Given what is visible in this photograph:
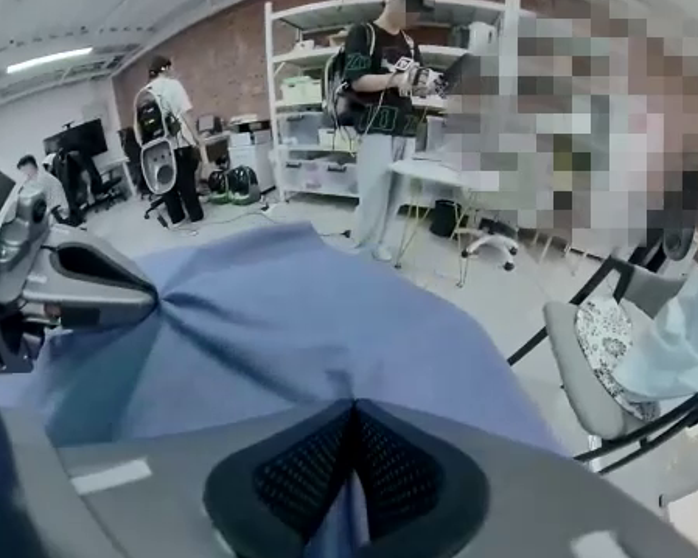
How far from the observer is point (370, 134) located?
3.469 ft

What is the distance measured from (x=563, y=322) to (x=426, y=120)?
5.616 feet

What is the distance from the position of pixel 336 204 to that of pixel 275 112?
108.8 cm

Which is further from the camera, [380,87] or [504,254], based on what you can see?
[504,254]

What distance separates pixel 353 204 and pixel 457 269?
132.2cm

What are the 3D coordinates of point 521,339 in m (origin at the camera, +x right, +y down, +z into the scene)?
(0.899, 0.308, 1.029)

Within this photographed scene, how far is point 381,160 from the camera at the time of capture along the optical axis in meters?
1.097

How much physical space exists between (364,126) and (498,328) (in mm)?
1236

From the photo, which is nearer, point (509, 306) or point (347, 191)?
point (509, 306)

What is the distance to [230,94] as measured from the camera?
100.42 inches

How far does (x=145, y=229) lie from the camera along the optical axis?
84.35 inches

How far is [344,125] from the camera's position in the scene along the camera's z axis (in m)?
1.138

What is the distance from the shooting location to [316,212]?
7.285 feet

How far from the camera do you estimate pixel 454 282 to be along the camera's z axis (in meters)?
1.394

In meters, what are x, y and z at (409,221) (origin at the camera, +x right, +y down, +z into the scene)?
(0.541, -0.521, 2.049)

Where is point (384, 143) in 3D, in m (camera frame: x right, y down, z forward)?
(0.171, -0.669, 1.071)

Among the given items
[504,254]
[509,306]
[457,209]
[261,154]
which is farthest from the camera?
[261,154]

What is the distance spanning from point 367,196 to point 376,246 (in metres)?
0.337

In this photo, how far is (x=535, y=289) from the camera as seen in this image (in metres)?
1.340

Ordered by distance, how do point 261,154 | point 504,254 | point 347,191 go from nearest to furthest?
point 504,254 → point 347,191 → point 261,154

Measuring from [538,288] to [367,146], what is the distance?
143.6 cm

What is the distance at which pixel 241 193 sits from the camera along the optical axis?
2.435 meters

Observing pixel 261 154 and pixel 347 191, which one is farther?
pixel 261 154
